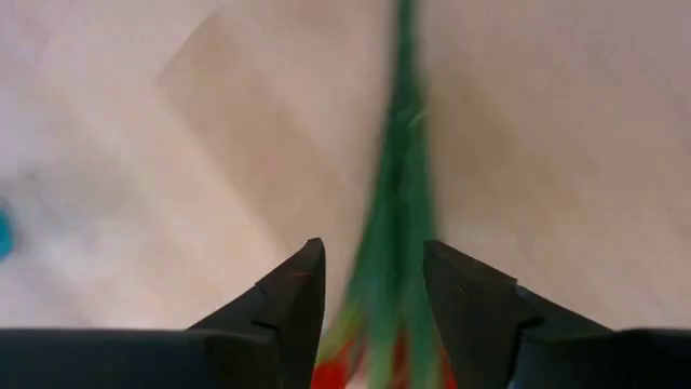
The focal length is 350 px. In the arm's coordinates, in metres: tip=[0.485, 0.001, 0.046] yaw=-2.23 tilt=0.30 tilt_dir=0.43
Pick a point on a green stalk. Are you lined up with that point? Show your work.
Green stalk: pixel (394, 216)
Going straight down, the gripper lands at: (397, 224)
Gap right in the image ≈ -0.002 m
Gap up in the image ≈ 0.004 m
Image right, in the arm's axes = (cos(yaw), sin(yaw)) = (cos(-2.23), sin(-2.23)) = (-0.612, -0.790)
Image up, in the arm's axes = (-sin(yaw), cos(yaw)) = (0.790, -0.612)
Move = gap right × image right + gap up × image up = -0.002 × (-0.612, -0.790) + 0.004 × (0.790, -0.612) = (0.004, -0.001) m
Target = tip + move = (0.485, 0.001) + (0.004, -0.001) = (0.489, 0.000) m
Distance to move = √(0.004² + (-0.001)²) = 0.004 m
Lined up (within 0.02 m)? 0.004 < 0.02, so yes
